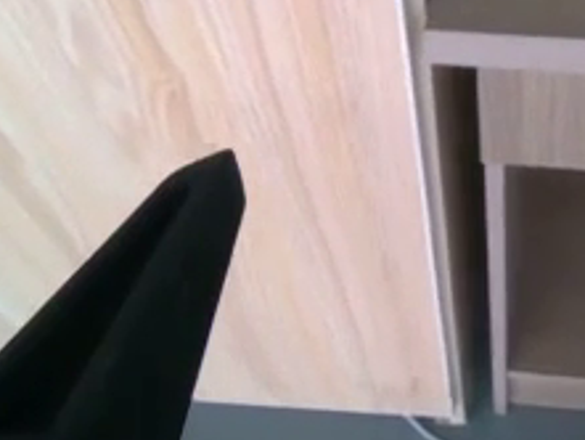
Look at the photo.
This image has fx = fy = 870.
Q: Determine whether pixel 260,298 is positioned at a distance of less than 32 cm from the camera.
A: no
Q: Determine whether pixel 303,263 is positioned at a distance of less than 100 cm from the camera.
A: yes
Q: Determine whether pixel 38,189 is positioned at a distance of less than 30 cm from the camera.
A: no
